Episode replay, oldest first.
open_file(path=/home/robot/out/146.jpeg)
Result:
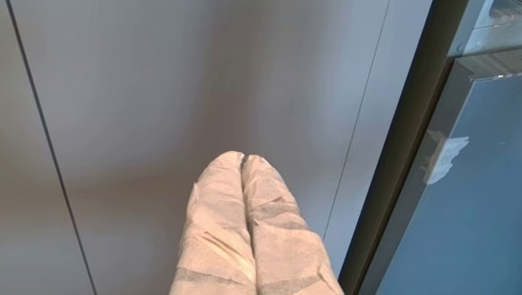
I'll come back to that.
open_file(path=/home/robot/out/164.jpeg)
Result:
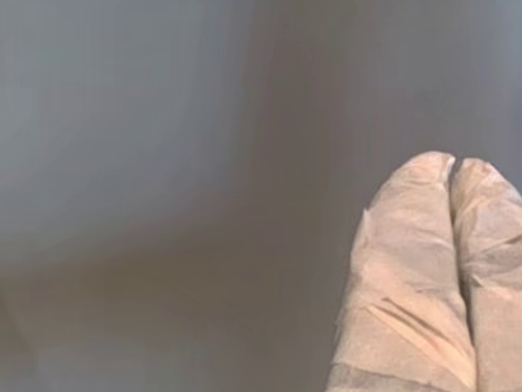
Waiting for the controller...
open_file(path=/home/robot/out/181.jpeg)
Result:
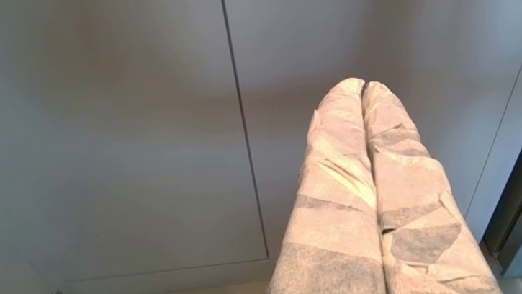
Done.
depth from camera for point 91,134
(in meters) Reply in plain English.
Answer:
It's about 0.790 meters away.
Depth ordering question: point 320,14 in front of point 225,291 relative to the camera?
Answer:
Yep.
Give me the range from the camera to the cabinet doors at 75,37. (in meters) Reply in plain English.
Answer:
0.648 meters, roughly.
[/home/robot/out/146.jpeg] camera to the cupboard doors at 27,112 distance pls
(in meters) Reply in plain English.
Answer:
It's 0.556 meters away.
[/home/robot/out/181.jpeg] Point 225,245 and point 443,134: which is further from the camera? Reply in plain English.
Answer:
The more distant is point 225,245.
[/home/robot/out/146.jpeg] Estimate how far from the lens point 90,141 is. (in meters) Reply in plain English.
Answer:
Looks like 0.617 meters.
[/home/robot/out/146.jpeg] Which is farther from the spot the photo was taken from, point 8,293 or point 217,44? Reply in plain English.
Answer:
Point 8,293 is the farther one.
